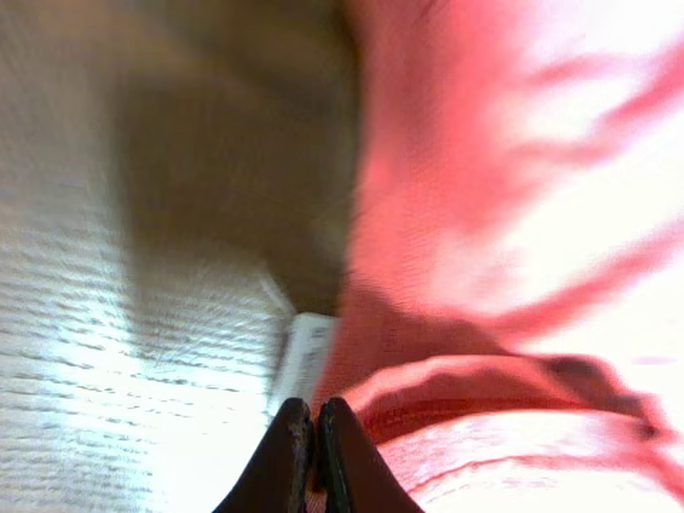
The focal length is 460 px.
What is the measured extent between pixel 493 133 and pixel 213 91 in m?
0.074

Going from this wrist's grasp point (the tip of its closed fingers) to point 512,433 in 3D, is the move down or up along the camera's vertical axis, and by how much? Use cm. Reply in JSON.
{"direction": "down", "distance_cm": 2.1}

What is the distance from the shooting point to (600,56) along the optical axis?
0.130 metres

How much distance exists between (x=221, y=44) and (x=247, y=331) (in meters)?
0.072

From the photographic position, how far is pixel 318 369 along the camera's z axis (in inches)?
5.12

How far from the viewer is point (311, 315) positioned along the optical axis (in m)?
0.128

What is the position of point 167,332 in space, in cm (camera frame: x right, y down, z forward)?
(-4.6, 2.0, 11.9)

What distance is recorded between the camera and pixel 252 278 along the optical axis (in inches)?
4.79

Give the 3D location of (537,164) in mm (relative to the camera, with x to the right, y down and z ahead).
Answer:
(54, -26, 132)

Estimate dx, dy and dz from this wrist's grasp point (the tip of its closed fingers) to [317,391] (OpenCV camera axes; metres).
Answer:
(-0.001, 0.004, 0.035)

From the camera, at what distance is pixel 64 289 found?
109 millimetres

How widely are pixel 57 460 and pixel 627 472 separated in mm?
181

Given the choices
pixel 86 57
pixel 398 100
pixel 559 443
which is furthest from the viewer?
pixel 559 443

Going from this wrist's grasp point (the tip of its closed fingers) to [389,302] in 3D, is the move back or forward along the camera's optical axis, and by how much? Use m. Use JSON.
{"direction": "forward", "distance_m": 0.036}

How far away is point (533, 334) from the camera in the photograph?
14.5 centimetres

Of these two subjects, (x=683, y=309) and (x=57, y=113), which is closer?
(x=57, y=113)

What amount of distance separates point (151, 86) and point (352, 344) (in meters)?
0.084

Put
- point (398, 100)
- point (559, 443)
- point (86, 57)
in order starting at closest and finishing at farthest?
point (86, 57) → point (398, 100) → point (559, 443)

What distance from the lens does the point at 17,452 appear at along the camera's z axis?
0.377ft

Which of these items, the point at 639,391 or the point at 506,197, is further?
the point at 639,391

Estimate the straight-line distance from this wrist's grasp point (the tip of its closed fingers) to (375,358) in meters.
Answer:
0.041

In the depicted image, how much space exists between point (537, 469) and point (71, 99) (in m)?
0.171

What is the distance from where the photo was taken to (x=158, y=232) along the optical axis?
0.113m

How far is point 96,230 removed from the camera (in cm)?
10.8

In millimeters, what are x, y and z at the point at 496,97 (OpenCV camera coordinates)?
(41, -42, 125)

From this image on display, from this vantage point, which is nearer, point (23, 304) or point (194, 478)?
point (23, 304)

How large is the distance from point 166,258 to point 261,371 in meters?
0.041
